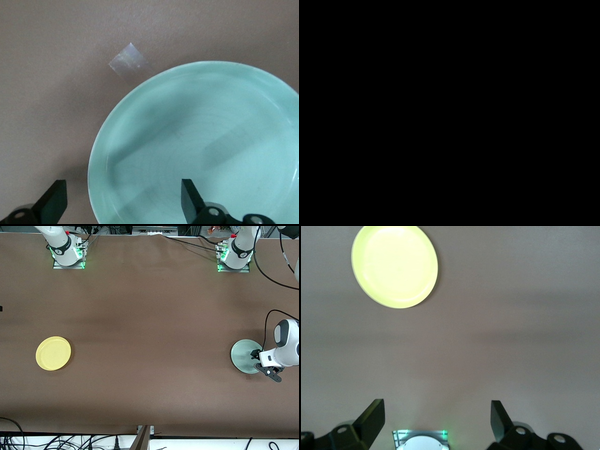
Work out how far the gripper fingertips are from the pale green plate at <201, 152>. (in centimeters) about 6.8 centimetres
